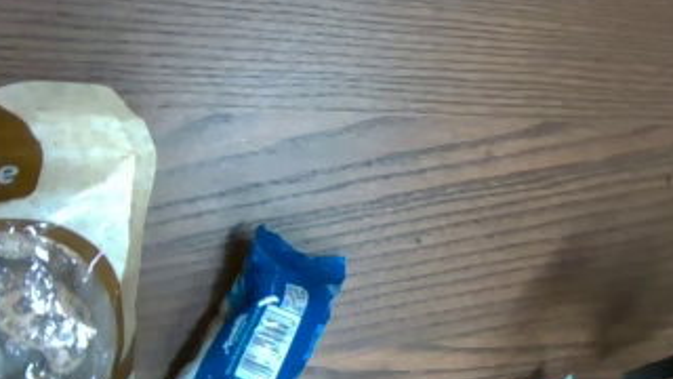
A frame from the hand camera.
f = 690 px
<question>If I drew a straight line from the surface at (383, 62) to the surface at (528, 118), how long would it be?</question>
<answer>About 9.0 cm, straight-line.</answer>
<question>In three-dimensional space, how far apart are the surface at (207, 93) and the surface at (345, 346)?</question>
<answer>Looks like 14.1 cm.</answer>
<question>Determine the distance from the surface at (234, 11) to the surface at (144, 156).</question>
<answer>Somewhere around 9.2 cm.</answer>
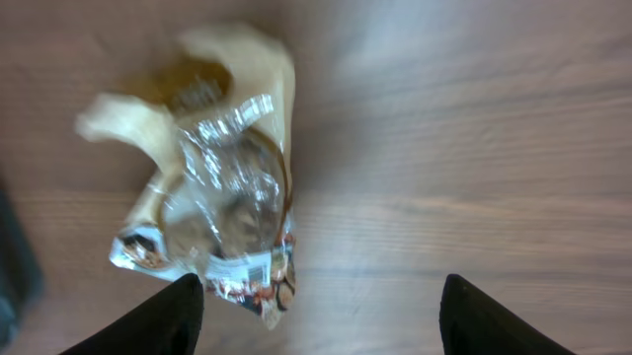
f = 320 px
<question>If I drew a straight line from the surface at (125, 110) to the surface at (50, 27), how long would it be?</question>
<answer>About 9.4 cm, straight-line.</answer>
<question>In three-dimensional space, how far apart are the surface at (80, 248) and the surface at (220, 73)?</question>
<answer>Looks like 23.1 cm.</answer>
<question>Determine the distance from the surface at (390, 83) to the surface at (584, 43).</question>
<answer>Somewhere around 14.0 cm.</answer>
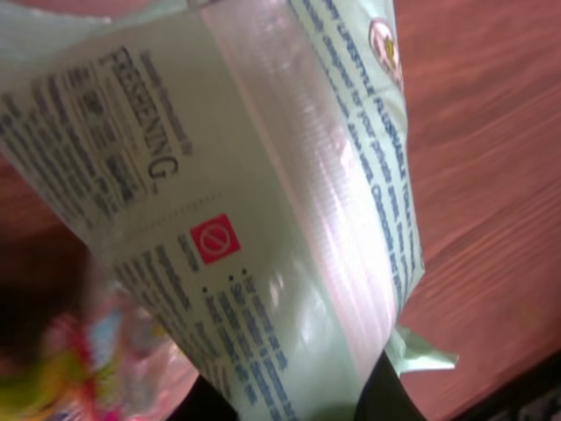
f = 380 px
<question>If I drew a straight line from the surface at (517, 90) to the surface at (201, 392), how long would it be?</question>
<answer>About 29.9 cm, straight-line.</answer>
<question>In three-dimensional space, how far apart are the surface at (256, 259) and the surface at (316, 375)?</question>
<answer>Looks like 2.3 cm.</answer>
<question>Determine the distance from the surface at (531, 167) to the surface at (270, 190).</question>
<answer>Somewhere around 31.0 cm.</answer>
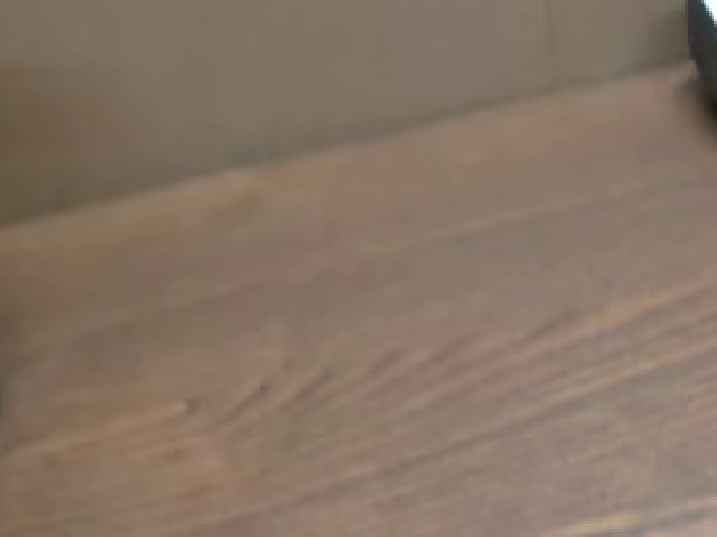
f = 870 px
<question>If I drew a straight line from the surface at (434, 223) to the surface at (541, 394), how long would it be?</question>
<answer>About 16.2 cm, straight-line.</answer>
<question>In three-dimensional space, how far apart are the surface at (279, 207) and the surface at (424, 442)?</question>
<answer>Looks like 25.2 cm.</answer>
<question>Determine the distance from the surface at (349, 54) to the surface at (204, 225).</question>
<answer>Somewhere around 16.0 cm.</answer>
